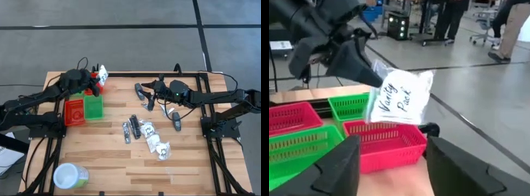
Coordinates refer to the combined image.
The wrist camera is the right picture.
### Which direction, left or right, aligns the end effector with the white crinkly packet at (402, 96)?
Right

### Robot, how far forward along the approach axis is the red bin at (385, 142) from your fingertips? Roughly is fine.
38 centimetres

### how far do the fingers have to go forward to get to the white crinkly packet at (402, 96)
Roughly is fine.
23 centimetres

